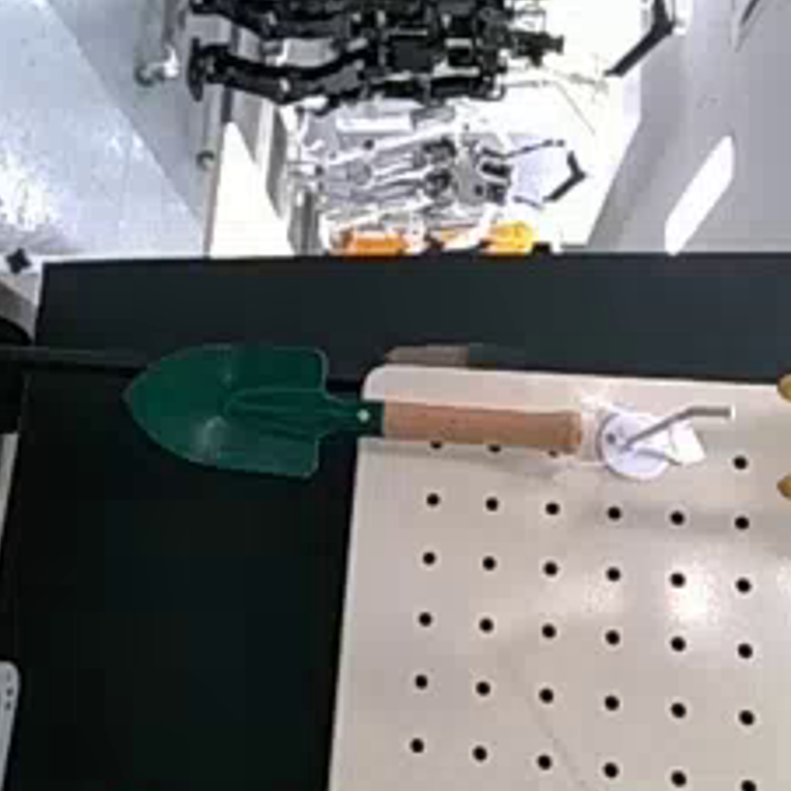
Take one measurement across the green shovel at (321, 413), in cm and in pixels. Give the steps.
Actual span: about 21.0 cm
Edge pixels: (131, 413), (575, 413)
Span in the image = 575 - 131 = 444 px
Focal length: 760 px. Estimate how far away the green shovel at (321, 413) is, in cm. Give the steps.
Depth = focal length * actual span / span in the image = 760 * 21.0 / 444 = 35.9 cm
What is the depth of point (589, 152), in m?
3.75
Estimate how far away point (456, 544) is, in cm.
37.8
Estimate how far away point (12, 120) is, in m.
1.71
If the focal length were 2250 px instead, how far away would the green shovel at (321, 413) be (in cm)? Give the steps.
Depth = focal length * actual span / span in the image = 2250 * 21.0 / 444 = 106.4 cm
